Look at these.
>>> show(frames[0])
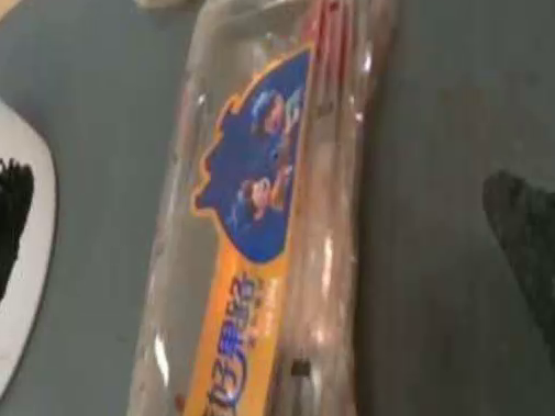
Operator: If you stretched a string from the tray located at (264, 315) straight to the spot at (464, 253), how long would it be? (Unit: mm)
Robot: 66
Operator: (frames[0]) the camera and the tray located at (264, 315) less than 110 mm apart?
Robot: no
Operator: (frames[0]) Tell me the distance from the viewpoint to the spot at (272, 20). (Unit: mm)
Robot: 224
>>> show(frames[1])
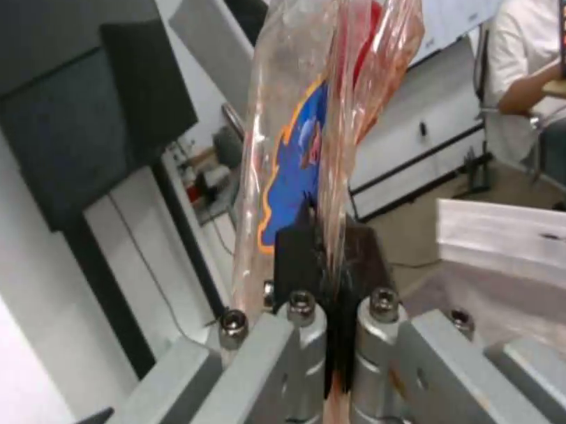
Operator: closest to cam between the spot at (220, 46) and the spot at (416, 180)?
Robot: spot at (220, 46)
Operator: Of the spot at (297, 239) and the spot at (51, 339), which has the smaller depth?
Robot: spot at (297, 239)
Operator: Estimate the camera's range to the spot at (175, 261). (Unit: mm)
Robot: 1372
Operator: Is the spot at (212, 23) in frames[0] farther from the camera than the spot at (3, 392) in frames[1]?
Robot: no
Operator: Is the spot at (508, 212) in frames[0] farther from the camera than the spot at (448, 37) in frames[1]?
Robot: no
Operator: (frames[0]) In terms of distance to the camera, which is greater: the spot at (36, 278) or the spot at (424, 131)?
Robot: spot at (36, 278)
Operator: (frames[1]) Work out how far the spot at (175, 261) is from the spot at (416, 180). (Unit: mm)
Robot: 2283
